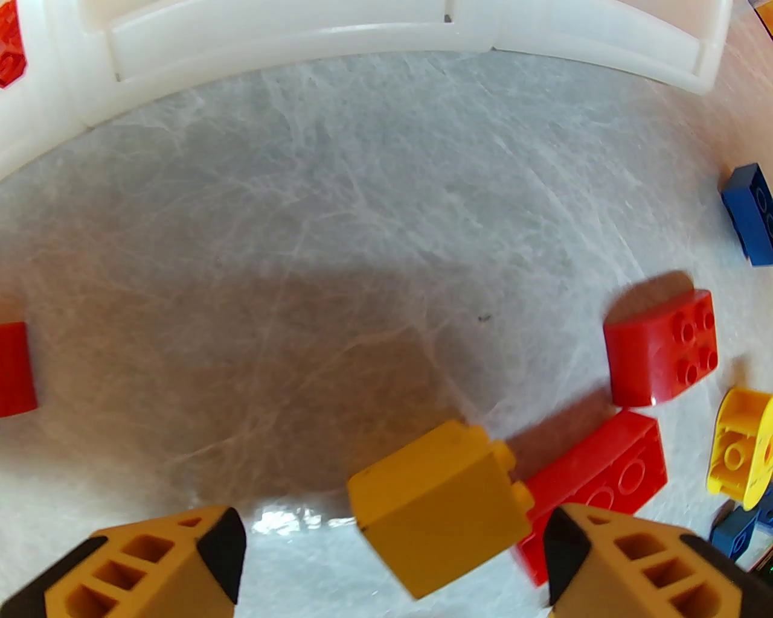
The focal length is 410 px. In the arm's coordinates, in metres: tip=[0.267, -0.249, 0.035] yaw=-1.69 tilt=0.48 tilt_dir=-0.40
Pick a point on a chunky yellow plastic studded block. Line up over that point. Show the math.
Chunky yellow plastic studded block: pixel (438, 507)
Going straight down, the gripper lands at: (363, 510)
Gap right in the picture ~ 0.018 m
Gap up in the picture ~ 0.002 m
Picture right, in the arm's axes = (cos(yaw), sin(yaw)) = (cos(-1.69), sin(-1.69)) = (-0.119, -0.993)
Picture up, in the arm's axes = (-sin(yaw), cos(yaw)) = (0.993, -0.119)
Move = gap right * picture right + gap up * picture up = 0.018 * (-0.119, -0.993) + 0.002 * (0.993, -0.119) = (0.000, -0.018) m
Goal = tip + move = (0.267, -0.249) + (0.000, -0.018) = (0.267, -0.267) m
Length of the move = sqrt(0.000**2 + (-0.018)**2) = 0.018 m
Lined up already (within 0.02 m)? 0.018 < 0.02, so yes
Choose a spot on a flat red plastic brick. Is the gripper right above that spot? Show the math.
Flat red plastic brick: pixel (598, 477)
Going straight down, the gripper lands at: (363, 510)
Gap right in the picture ~ 0.076 m
Gap up in the picture ~ -0.003 m
Picture right, in the arm's axes = (cos(yaw), sin(yaw)) = (cos(-1.69), sin(-1.69)) = (-0.119, -0.993)
Picture up, in the arm's axes = (-sin(yaw), cos(yaw)) = (0.993, -0.119)
Move = gap right * picture right + gap up * picture up = 0.076 * (-0.119, -0.993) + (-0.003) * (0.993, -0.119) = (-0.012, -0.075) m
Goal = tip + move = (0.267, -0.249) + (-0.012, -0.075) = (0.255, -0.324) m
Length of the move = sqrt((-0.012)**2 + (-0.075)**2) = 0.076 m
Lined up (within 0.02 m)? 0.076 >= 0.02, so no
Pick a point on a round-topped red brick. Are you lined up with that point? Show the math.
Round-topped red brick: pixel (661, 347)
Going straight down, the gripper lands at: (363, 510)
Gap right in the picture ~ 0.104 m
Gap up in the picture ~ 0.038 m
Picture right, in the arm's axes = (cos(yaw), sin(yaw)) = (cos(-1.69), sin(-1.69)) = (-0.119, -0.993)
Picture up, in the arm's axes = (-sin(yaw), cos(yaw)) = (0.993, -0.119)
Move = gap right * picture right + gap up * picture up = 0.104 * (-0.119, -0.993) + 0.038 * (0.993, -0.119) = (0.025, -0.108) m
Goal = tip + move = (0.267, -0.249) + (0.025, -0.108) = (0.292, -0.357) m
Length of the move = sqrt(0.025**2 + (-0.108)**2) = 0.111 m
Lined up (within 0.02 m)? 0.111 >= 0.02, so no
